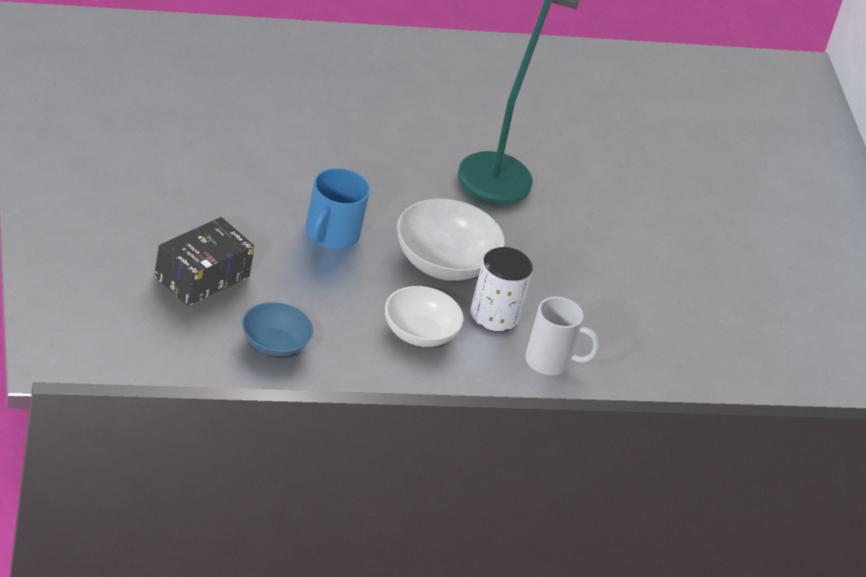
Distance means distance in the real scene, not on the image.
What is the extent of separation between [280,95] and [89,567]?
1.142 m

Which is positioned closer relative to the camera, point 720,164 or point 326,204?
point 326,204

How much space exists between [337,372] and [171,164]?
0.497 meters

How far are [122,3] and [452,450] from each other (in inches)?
93.79

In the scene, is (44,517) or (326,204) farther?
(326,204)

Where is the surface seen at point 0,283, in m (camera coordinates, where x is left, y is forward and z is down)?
(0.773, 4.907, -0.009)

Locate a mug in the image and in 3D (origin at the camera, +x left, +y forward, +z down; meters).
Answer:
[557,336], at (-0.181, 3.974, 0.070)

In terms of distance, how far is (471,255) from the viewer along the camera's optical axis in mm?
4186

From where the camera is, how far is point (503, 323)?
159.85 inches

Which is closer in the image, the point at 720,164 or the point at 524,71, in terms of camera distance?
the point at 524,71

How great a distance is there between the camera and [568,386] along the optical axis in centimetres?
401.4

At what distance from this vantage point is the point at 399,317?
4048 mm

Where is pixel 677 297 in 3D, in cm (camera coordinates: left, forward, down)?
(-37.4, 420.9, 1.5)

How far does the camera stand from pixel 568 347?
3997mm

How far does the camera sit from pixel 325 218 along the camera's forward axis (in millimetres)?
4114

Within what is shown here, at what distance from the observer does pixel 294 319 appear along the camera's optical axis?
3.985 m

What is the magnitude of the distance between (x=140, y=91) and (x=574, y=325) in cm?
85.1

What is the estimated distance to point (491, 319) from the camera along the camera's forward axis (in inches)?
159.66
